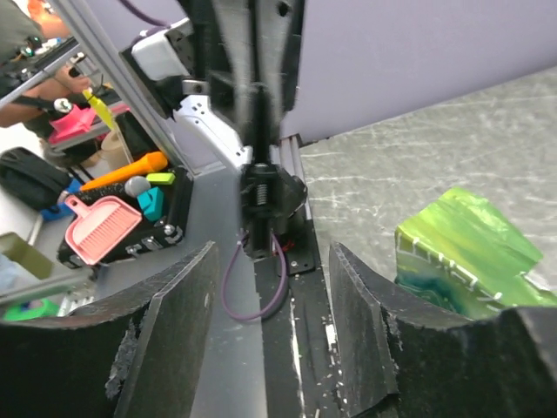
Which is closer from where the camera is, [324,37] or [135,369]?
[135,369]

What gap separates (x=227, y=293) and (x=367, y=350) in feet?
1.90

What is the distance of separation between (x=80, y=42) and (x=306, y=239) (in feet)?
1.83

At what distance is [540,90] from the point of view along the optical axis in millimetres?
721

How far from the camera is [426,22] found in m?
0.69

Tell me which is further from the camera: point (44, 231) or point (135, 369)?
point (44, 231)

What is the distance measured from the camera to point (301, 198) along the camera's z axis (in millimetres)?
587

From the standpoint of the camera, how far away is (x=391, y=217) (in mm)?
636

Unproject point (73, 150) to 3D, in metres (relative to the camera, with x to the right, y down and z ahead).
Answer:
(-0.891, -0.240, 1.429)

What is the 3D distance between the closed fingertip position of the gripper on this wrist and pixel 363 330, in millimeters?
68

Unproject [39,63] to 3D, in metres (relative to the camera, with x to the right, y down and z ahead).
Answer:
(-0.552, -0.324, 0.761)

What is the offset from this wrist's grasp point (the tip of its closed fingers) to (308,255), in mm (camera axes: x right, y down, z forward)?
(48, 70, 477)

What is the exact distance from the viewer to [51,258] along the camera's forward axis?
7.304 feet

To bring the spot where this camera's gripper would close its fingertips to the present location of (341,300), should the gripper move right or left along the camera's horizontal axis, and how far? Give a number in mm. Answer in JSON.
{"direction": "right", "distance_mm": 26}

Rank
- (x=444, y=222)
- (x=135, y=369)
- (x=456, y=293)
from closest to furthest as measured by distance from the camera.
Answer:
(x=135, y=369) → (x=456, y=293) → (x=444, y=222)

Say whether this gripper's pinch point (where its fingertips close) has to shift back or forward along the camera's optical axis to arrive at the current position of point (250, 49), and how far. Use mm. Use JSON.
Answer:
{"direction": "forward", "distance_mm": 35}

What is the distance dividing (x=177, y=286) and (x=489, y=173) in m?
0.68

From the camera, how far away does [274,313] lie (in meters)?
0.58

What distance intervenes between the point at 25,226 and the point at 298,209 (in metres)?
2.53

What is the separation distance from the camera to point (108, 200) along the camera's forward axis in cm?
78.0

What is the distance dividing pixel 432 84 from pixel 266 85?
2.457ft

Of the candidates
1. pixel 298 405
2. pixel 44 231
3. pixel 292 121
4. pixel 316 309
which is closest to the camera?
pixel 298 405

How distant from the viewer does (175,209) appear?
752 mm

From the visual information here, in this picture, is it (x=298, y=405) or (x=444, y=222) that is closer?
(x=444, y=222)

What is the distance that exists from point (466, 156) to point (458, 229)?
1.151 feet

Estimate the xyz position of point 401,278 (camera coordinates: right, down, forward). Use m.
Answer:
(0.140, 0.085, 0.410)

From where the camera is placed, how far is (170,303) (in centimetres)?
9.0
